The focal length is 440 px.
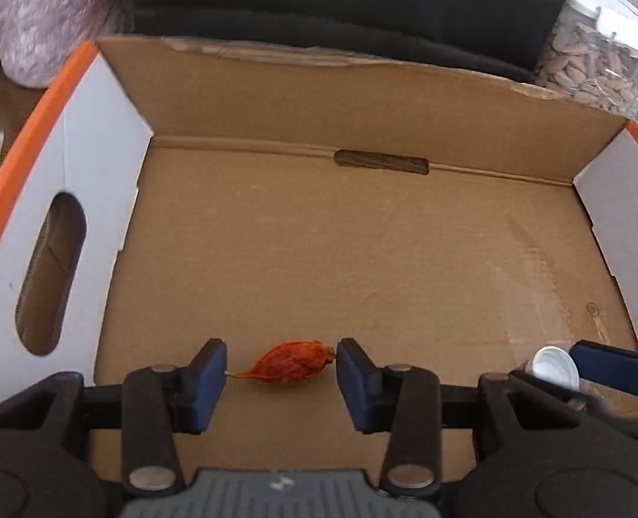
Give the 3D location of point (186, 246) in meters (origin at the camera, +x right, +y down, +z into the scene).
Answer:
(-0.063, -0.006, 0.203)

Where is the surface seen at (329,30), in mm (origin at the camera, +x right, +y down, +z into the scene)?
(8, -135, 236)

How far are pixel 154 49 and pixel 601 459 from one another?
0.225 m

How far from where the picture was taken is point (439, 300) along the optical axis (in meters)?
0.212

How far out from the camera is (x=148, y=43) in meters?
0.183

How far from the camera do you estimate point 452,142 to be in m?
0.252

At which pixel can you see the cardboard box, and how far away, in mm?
(347, 259), 216 mm

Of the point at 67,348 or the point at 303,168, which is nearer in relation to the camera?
the point at 67,348

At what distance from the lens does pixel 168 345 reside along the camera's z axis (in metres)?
0.175

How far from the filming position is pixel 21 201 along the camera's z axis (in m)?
0.126

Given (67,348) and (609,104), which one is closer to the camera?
(67,348)

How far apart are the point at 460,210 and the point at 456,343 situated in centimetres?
8.5

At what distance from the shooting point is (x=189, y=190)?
0.221m

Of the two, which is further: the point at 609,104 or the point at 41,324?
the point at 609,104

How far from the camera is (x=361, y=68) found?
20.6 centimetres

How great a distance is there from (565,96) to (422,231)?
0.123 m

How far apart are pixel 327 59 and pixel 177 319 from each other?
142 millimetres

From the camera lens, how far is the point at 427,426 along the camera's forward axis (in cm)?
7.7
